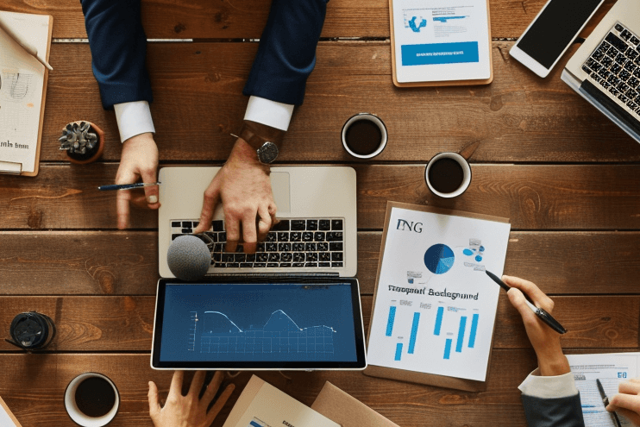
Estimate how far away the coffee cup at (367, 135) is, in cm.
157.6
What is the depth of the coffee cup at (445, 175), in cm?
155.9
